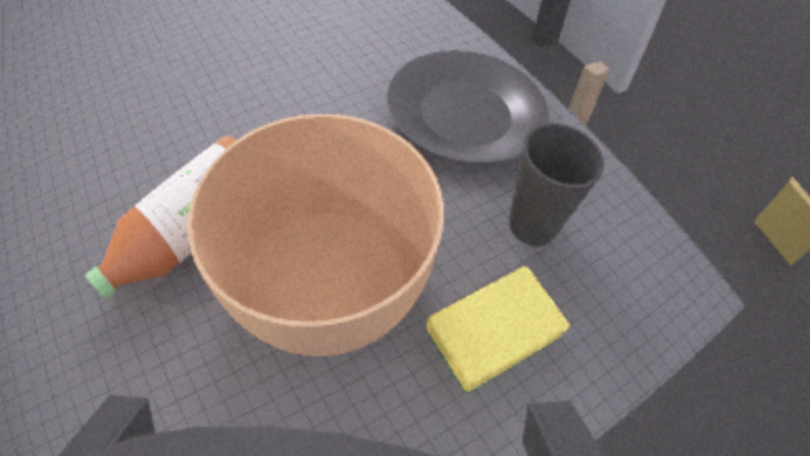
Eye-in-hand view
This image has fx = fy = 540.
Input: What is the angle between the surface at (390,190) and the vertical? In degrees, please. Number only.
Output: 11
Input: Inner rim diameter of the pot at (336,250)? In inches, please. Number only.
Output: 7.3
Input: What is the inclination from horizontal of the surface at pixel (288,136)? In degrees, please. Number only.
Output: 88
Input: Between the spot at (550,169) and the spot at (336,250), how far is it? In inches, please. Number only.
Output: 8.6
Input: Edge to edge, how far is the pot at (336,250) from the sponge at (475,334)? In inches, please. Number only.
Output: 0.7
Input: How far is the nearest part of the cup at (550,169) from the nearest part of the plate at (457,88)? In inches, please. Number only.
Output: 1.7
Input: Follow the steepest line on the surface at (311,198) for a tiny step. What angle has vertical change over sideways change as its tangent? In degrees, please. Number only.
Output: 69
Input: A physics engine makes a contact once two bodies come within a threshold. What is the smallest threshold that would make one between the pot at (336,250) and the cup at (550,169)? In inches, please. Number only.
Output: 3.3
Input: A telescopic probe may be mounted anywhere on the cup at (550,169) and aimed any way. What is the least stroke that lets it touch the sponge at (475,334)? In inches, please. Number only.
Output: 1.5
